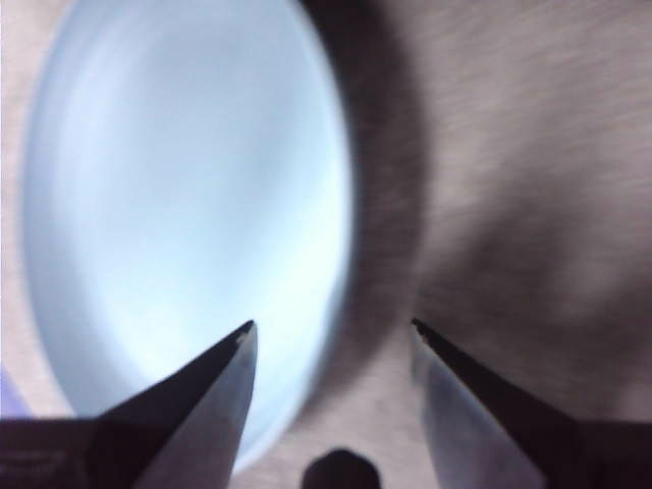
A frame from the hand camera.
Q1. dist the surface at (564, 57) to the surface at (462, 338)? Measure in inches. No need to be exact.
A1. About 3 inches apart.

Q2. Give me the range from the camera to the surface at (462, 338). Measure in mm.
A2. Around 129 millimetres.

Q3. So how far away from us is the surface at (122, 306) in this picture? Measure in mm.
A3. It's about 218 millimetres away.

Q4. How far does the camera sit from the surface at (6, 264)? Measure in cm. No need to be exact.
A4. The depth is 30 centimetres.

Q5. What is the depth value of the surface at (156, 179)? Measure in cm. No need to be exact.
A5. The surface at (156, 179) sits about 21 centimetres away.

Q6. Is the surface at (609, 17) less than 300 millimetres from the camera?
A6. yes

